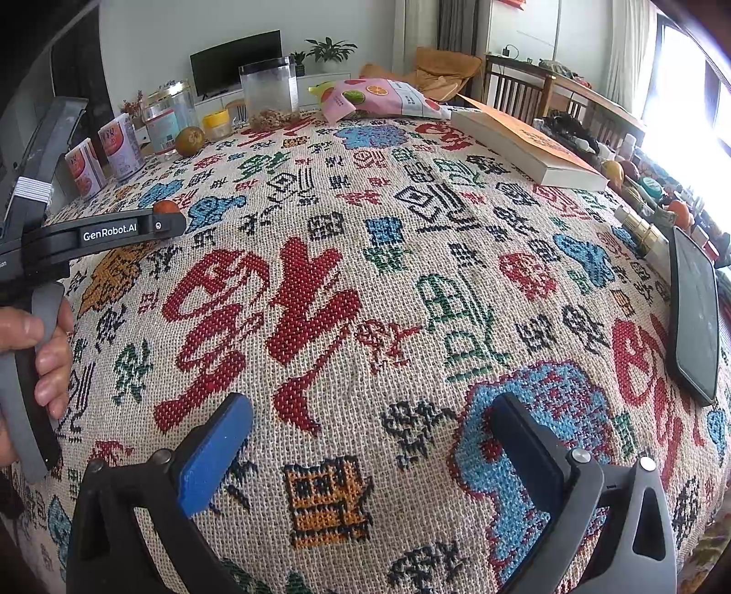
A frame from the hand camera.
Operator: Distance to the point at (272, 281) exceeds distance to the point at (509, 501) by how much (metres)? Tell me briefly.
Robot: It's 0.067 m farther away.
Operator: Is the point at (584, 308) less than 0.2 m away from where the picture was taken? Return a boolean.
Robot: True
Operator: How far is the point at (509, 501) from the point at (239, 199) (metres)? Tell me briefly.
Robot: Approximately 0.273 m.
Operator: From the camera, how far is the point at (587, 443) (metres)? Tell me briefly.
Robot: Estimated at 0.093 m.
